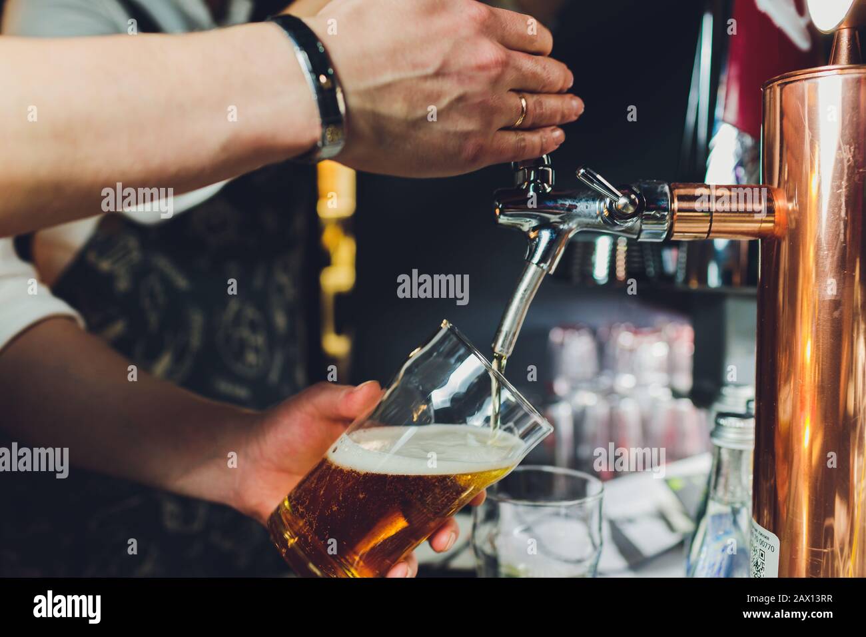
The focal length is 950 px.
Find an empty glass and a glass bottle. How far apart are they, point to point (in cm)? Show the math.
Empty glass: at (539, 524), depth ~ 58.8 cm
Glass bottle: at (726, 503), depth ~ 60.3 cm
Offset across the image ~ 12.0 cm
Depth offset = 60.3 - 58.8 = 1.5 cm
Total distance = sqrt(offset across the image**2 + depth offset**2) = sqrt(12.0**2 + 1.5**2) = 12.1 cm
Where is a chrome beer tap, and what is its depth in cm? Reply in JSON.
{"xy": [617, 220], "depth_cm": 48.9}
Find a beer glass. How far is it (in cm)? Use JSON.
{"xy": [406, 464], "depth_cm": 49.4}
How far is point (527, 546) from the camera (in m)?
0.601
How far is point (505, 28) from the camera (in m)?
0.516
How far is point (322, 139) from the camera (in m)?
0.487
